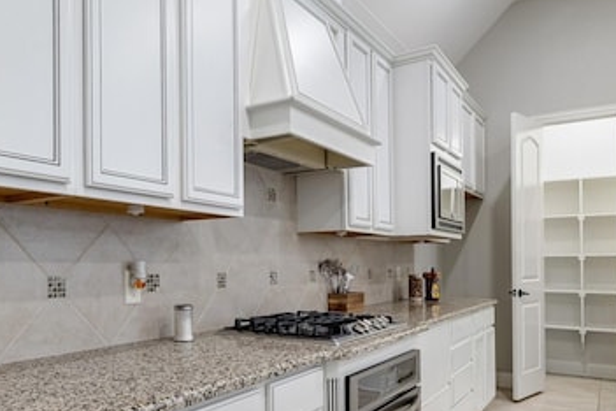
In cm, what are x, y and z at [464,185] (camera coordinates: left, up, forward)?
(-122, 14, 456)

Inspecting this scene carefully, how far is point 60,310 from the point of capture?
1.55 m

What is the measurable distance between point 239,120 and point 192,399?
1.09 meters

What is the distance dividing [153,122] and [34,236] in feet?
1.62

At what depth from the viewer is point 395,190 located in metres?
3.60

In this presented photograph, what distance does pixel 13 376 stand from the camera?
1235mm

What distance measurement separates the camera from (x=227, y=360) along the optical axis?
5.12 feet

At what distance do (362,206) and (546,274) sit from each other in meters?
3.53

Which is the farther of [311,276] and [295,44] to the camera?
[311,276]

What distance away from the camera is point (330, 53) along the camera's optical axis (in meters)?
2.52

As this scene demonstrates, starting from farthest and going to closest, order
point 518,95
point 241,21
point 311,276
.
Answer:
point 518,95
point 311,276
point 241,21

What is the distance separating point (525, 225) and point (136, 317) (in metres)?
3.71

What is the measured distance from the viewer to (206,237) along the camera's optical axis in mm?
2219

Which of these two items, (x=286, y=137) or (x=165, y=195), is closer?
(x=165, y=195)

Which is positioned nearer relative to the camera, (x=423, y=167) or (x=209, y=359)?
(x=209, y=359)

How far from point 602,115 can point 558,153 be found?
859 millimetres

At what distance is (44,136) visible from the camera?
1225 millimetres

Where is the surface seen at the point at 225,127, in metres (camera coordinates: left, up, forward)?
(0.30, 0.27, 1.90)

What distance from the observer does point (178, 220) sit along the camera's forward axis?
2034mm

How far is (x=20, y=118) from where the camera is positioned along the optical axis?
1168 mm

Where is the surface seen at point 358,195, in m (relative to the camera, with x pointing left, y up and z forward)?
(-0.26, 0.04, 3.01)

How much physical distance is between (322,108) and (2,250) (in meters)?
1.28

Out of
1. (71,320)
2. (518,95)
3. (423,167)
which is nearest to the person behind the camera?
(71,320)
